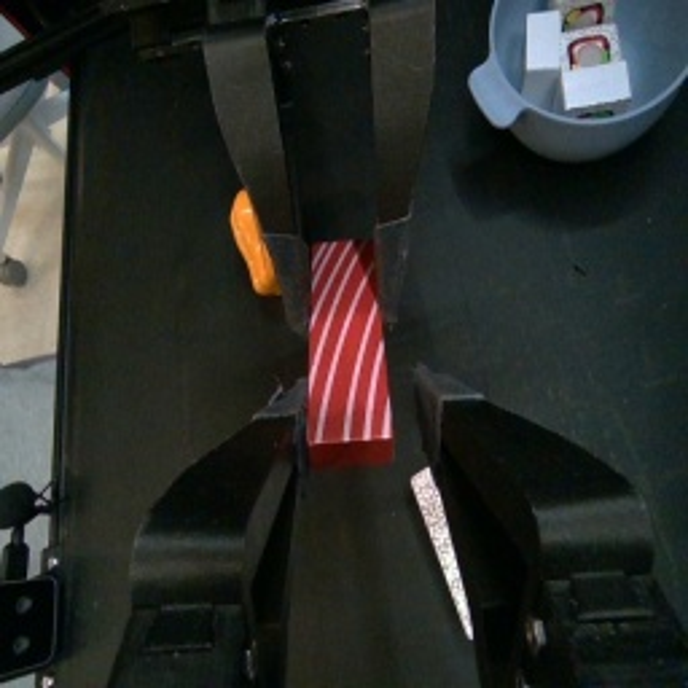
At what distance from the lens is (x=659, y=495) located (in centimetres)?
26.7

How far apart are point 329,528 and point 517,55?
330 mm

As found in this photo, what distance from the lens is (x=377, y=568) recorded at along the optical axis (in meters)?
0.299

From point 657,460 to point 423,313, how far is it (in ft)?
0.565

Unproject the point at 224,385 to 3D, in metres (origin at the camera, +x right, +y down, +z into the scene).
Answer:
(-0.097, 0.025, 0.345)

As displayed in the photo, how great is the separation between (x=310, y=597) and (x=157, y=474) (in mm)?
143

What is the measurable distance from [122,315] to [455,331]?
0.299 m

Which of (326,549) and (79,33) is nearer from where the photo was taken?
(326,549)

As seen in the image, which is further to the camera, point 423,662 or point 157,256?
point 157,256

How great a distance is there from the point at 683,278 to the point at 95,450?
0.470 m

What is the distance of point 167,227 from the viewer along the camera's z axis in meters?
0.406

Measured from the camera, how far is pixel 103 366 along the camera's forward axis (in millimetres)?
378

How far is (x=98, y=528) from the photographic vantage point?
0.338 meters

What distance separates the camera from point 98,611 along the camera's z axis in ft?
1.049

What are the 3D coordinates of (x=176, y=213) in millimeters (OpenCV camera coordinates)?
(-162, -96, 408)

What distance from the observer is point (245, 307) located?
36.5cm

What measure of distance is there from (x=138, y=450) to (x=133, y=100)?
0.298 meters

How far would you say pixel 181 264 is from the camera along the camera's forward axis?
39.1cm

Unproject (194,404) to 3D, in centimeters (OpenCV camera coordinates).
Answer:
(-12.2, 3.7, 34.7)

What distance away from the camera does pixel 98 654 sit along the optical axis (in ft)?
1.023
